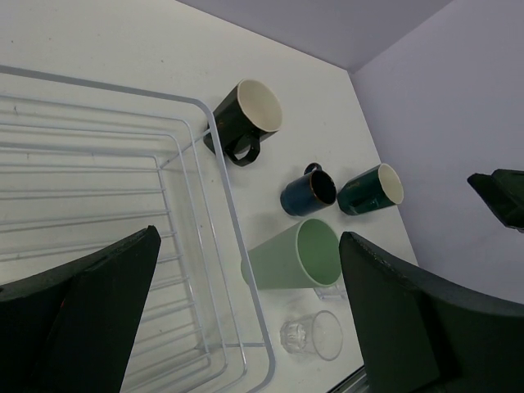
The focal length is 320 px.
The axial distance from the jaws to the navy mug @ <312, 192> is 24.5 cm.
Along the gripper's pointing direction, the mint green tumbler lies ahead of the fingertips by 15.6 cm.
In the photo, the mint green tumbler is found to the right of the gripper.
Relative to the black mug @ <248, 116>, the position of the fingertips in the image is lower.
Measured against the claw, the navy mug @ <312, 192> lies right.
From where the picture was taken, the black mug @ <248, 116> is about 43.7 cm away.
